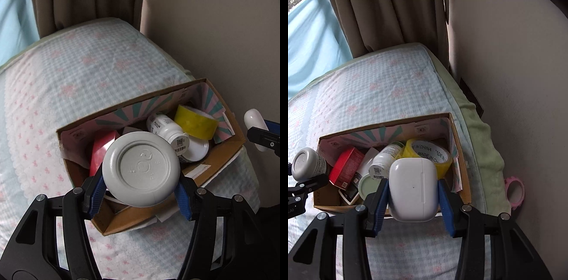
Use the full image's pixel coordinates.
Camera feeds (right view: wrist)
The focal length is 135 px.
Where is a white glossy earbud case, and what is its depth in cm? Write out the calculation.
Pixel: (413, 189)
Edges: (389, 190), (437, 189)
Apparent size = sqrt((437 - 389)^2 + (190 - 189)^2) = 48 px
Actual size ≈ 4.0 cm
Distance from the camera = focal length * actual size / apparent size = 135 * 4.0 / 48 = 11.2 cm
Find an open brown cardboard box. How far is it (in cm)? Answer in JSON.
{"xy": [460, 152], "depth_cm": 20.5}
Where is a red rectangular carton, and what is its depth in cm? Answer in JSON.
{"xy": [347, 170], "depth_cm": 27.5}
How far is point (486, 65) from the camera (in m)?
0.378
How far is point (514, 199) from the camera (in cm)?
31.6
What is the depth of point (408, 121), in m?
0.244
